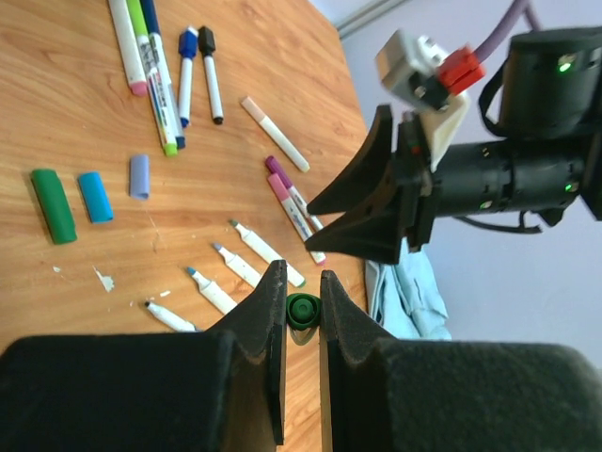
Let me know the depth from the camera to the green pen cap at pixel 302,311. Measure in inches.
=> Estimated at 4.8in.
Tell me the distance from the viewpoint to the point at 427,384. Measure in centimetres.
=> 3.2cm or so.
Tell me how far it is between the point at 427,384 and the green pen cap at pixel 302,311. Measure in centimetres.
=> Straight line: 9.2cm.
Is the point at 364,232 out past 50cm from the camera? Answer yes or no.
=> No
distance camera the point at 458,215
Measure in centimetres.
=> Looks like 28.0cm.
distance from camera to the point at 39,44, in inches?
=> Approximately 8.9in.
